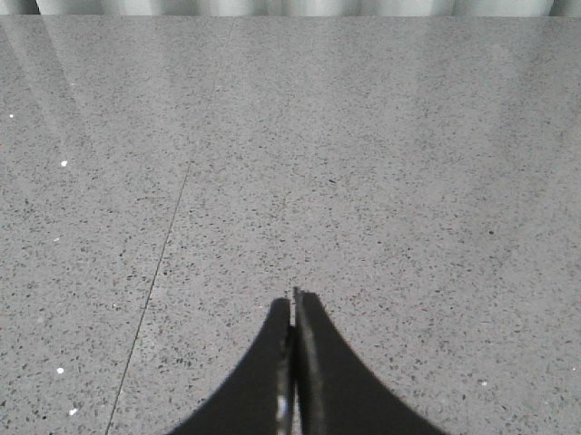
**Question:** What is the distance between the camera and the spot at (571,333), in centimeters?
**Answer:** approx. 27.0 cm

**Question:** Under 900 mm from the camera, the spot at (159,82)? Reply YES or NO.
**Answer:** YES

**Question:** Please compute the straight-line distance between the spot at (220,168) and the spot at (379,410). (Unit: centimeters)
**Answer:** approx. 33.5 cm

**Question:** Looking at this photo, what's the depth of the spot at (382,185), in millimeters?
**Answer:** approx. 369 mm

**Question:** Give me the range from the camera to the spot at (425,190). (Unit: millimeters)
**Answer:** approx. 364 mm

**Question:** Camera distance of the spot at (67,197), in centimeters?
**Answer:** approx. 36.1 cm

